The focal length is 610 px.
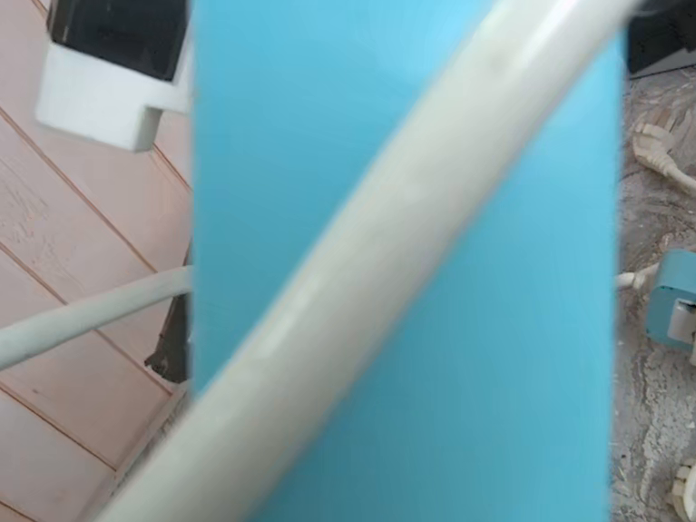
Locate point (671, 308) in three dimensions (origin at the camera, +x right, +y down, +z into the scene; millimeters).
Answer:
(190, 26, 345)

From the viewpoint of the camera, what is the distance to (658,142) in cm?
48.4

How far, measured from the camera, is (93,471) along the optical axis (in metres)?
0.536

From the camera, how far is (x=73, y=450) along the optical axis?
0.520 m

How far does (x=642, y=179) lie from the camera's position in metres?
0.486

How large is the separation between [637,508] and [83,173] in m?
0.456

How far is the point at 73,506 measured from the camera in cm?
52.4

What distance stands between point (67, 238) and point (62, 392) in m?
0.116

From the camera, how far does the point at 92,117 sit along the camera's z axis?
0.156m

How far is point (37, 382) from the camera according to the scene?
494mm

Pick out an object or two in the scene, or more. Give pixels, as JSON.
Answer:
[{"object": "power strip", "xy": [514, 309]}]

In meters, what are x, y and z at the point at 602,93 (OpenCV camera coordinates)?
(0.021, -0.013, 0.050)

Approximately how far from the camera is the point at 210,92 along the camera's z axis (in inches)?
2.06
